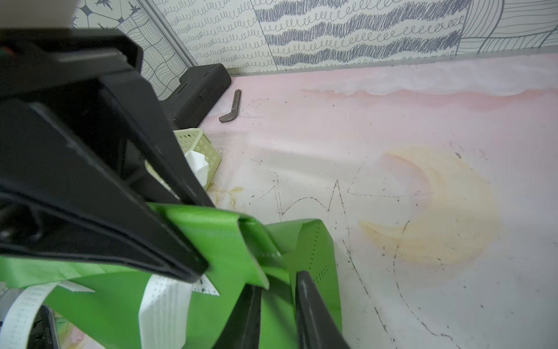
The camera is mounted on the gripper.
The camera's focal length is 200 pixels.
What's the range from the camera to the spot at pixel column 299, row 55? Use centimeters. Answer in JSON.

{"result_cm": 52.2}

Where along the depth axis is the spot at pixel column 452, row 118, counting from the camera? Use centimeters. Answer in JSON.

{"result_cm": 28.6}

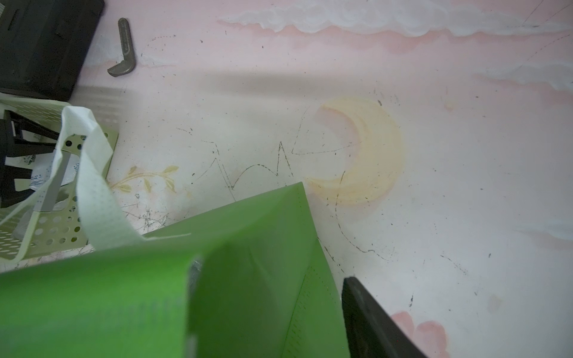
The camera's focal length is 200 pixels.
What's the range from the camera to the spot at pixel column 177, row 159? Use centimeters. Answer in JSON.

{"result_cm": 33.7}

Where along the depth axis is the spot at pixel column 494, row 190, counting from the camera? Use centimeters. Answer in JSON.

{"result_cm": 25.1}

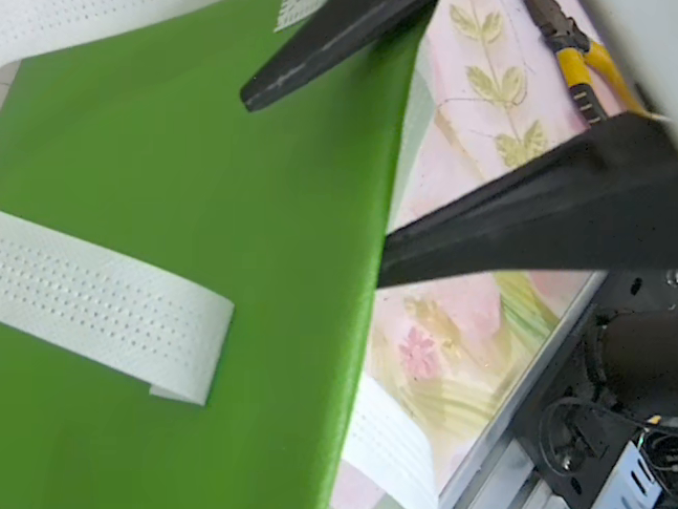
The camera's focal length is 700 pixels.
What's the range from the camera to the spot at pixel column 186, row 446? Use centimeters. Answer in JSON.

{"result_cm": 16.9}

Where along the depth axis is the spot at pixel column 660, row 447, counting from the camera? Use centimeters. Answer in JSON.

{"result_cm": 57.9}

